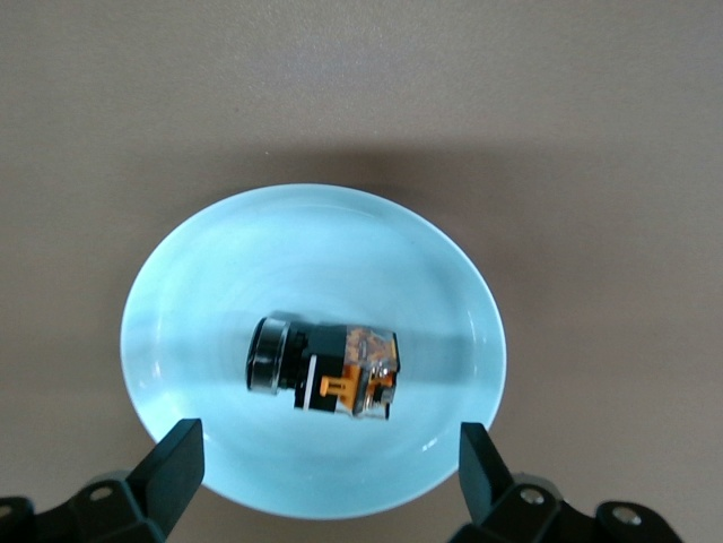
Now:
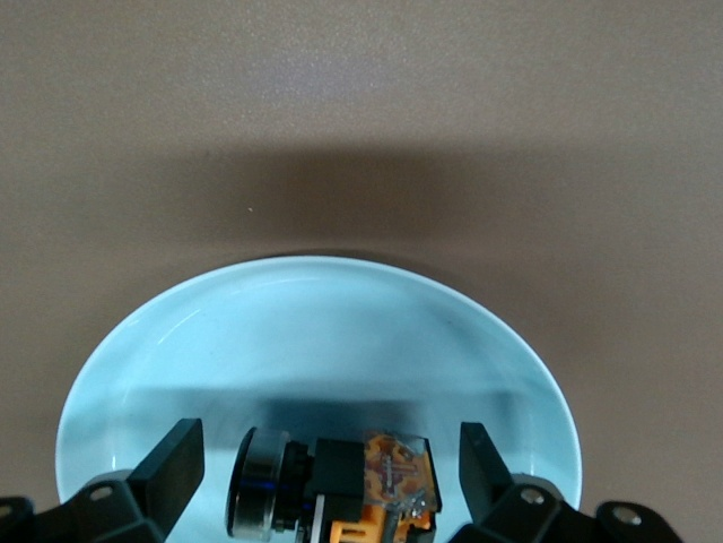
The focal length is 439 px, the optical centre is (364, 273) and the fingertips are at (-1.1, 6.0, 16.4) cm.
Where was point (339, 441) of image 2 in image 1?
[328, 327]
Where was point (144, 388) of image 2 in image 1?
[182, 290]
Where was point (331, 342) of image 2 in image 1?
[326, 255]
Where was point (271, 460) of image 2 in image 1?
[278, 337]
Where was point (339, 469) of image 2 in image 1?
[327, 342]
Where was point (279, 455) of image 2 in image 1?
[284, 334]
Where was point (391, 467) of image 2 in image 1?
[366, 347]
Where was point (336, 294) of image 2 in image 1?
[331, 217]
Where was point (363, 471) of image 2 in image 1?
[345, 346]
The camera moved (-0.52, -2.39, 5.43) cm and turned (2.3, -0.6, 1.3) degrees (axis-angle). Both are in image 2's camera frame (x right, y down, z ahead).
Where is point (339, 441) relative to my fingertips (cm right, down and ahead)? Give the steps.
Same point in image 1: (328, 327)
Lens distortion: small
With the camera's turn undone = (328, 327) rotated by (-2.3, 0.6, -1.3) degrees = (334, 346)
Parallax in y = 346 − 441 = -95 px
Pixels from centre = 346 − 273 = 73 px
Depth = (focal length × move down − pixels from centre × move ahead) / parallax = (439 × (-2.39) − 73 × 5.43) / (-95) = (-1049.21 − 396.39) / (-95) = -1445.6 / (-95) = 15.2 cm
Right of the camera = (x − centre x) × depth / focal length = (339 − 364) × 15.2 / 439 = -0.9 cm
Down from the camera = (y − centre y) × depth / focal length = (441 − 273) × 15.2 / 439 = 5.8 cm
From the fingertips = (right, down, depth) − fingertips = (-0.9, 5.8, 15.2) − (-1.1, 6.0, 16.4) = (0.2, -0.2, -1.2) cm
Between the fingers? yes
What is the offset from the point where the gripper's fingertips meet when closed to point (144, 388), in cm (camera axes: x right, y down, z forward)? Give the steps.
Same point in image 1: (182, 290)
Lens distortion: small
With the camera's turn undone = (182, 290) rotated by (-2.3, 0.6, -1.3) degrees = (188, 312)
Parallax in y = 312 − 388 = -76 px
Pixels from centre = 312 − 273 = 39 px
Depth = (focal length × move down − pixels from centre × move ahead) / parallax = (439 × (-2.39) − 39 × 5.43) / (-76) = (-1049.21 − 211.77) / (-76) = -1260.98 / (-76) = 16.6 cm
Right of the camera = (x − centre x) × depth / focal length = (144 − 364) × 16.6 / 439 = -8.3 cm
Down from the camera = (y − centre y) × depth / focal length = (388 − 273) × 16.6 / 439 = 4.3 cm
From the fingertips = (right, down, depth) − fingertips = (-8.3, 4.3, 16.6) − (-1.1, 6.0, 16.4) = (-7.2, -1.7, 0.2) cm
Between the fingers? no
